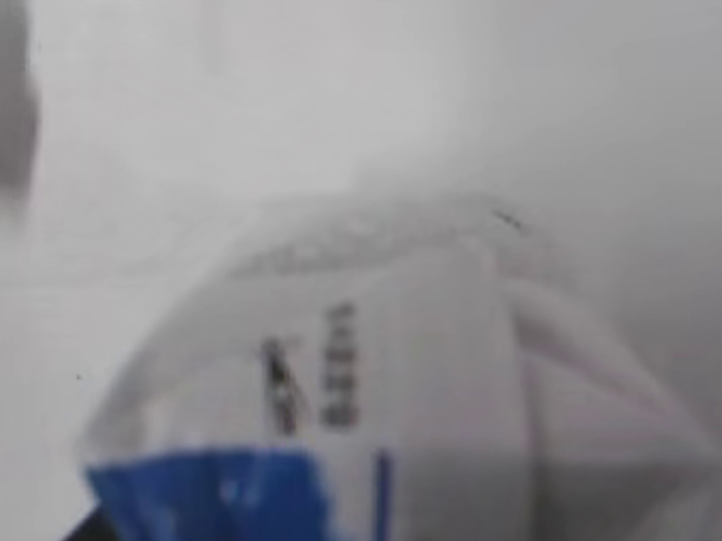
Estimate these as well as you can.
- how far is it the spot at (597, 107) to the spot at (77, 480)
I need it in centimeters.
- around 12.8 cm
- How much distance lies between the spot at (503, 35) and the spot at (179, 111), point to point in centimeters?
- around 6.3 cm
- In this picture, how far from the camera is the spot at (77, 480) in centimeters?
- around 21.5 cm
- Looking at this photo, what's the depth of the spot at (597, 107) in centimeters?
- around 19.9 cm
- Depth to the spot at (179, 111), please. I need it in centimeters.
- around 20.0 cm
